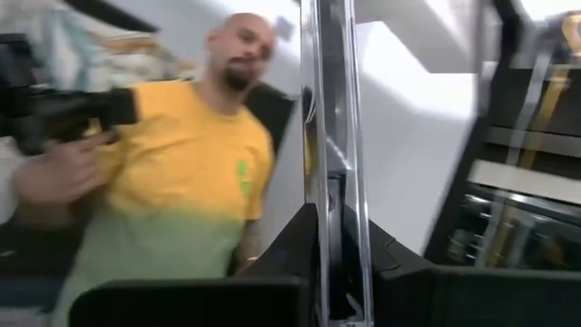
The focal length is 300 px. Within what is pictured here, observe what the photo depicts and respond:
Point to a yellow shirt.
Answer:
(182, 182)

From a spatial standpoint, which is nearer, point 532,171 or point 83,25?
point 83,25

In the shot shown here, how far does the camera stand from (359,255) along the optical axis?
0.068m

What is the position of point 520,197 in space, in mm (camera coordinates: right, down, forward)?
(2670, 386, 3410)

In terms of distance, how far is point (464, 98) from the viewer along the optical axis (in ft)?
2.498

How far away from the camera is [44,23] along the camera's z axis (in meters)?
1.448

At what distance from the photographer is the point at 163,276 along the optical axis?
592mm

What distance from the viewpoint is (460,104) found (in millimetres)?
764

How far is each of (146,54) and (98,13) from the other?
0.296m

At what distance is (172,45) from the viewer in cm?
163.1

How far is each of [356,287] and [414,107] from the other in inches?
32.14

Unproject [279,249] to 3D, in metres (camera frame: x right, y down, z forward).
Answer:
(-0.003, 0.020, 0.069)

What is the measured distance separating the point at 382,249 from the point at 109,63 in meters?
1.925

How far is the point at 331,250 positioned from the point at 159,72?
186.9cm

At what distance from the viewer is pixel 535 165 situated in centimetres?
341.6

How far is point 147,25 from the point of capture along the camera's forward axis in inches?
62.63

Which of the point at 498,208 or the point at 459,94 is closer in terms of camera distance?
the point at 459,94

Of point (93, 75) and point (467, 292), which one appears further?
point (93, 75)
